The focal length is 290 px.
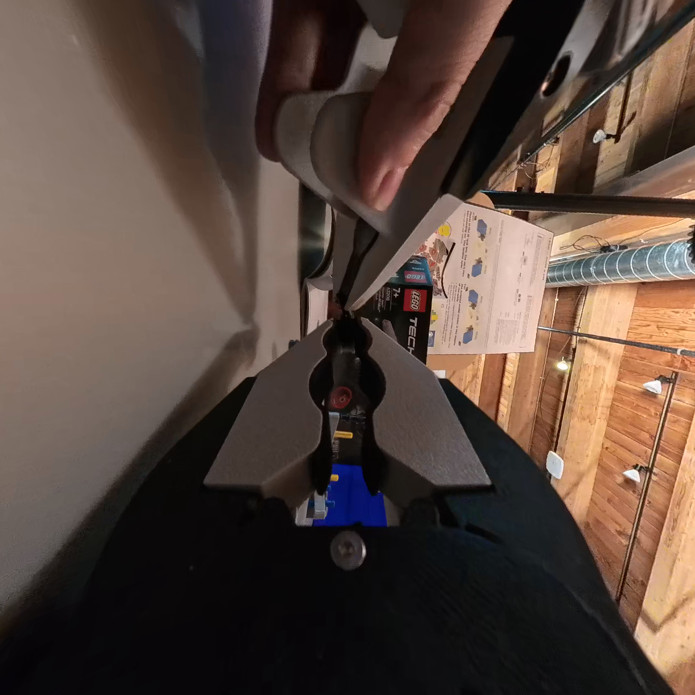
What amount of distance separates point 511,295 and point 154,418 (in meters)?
0.703

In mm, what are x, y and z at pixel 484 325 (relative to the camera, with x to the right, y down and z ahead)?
(285, -46, 606)

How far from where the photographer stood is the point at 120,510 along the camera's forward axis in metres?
0.069

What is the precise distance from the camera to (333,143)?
0.275 feet

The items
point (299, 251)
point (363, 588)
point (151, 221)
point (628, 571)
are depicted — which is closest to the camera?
point (363, 588)

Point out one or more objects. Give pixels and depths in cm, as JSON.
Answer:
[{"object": "paper sheet", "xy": [500, 278], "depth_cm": 60.6}, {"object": "set box", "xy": [409, 319], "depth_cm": 39.5}]

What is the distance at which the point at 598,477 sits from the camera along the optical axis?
10.641 ft

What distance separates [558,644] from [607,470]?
4351 millimetres

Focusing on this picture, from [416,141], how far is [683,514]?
10.863 ft

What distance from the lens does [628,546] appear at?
9.026ft

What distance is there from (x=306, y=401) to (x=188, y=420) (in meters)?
0.041

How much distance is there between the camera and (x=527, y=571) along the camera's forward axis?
4.8 centimetres

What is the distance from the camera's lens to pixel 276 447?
0.072m

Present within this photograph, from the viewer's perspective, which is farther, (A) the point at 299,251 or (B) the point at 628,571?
(B) the point at 628,571

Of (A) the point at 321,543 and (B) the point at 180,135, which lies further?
(B) the point at 180,135

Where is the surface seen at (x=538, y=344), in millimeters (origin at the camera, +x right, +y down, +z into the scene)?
(2807, -51, 4295)

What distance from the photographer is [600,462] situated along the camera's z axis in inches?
127.47

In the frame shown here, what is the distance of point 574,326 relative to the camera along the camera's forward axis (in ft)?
12.529
